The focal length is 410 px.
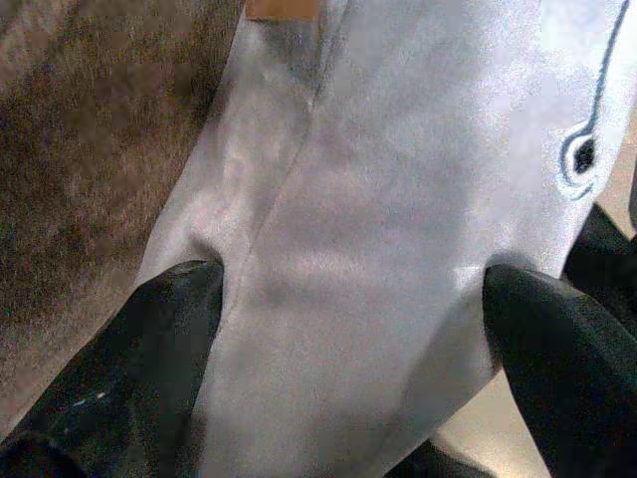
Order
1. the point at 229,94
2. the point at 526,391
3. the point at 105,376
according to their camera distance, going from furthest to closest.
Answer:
1. the point at 229,94
2. the point at 526,391
3. the point at 105,376

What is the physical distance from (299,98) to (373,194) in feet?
0.090

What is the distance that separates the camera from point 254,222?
0.323 feet

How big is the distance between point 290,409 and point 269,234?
4.1 centimetres

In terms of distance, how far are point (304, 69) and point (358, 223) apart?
0.036 metres

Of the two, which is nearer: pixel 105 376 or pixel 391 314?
pixel 105 376

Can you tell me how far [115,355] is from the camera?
0.209ft

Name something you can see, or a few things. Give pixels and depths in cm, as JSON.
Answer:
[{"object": "pillow", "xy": [398, 199], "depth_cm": 8.9}]

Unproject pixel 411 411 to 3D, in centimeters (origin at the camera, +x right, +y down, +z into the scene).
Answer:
(2.2, 4.1, 9.6)

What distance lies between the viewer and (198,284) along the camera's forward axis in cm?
8.7

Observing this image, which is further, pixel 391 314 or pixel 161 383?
pixel 391 314

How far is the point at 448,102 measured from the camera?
85 mm

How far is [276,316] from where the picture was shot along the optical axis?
0.316 feet

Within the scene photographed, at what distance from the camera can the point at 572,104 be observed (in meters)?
0.093

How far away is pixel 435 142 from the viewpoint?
86 millimetres

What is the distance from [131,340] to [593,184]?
11.0cm

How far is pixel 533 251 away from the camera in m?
0.102

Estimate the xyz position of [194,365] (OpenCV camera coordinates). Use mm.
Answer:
(-27, 27, 86)
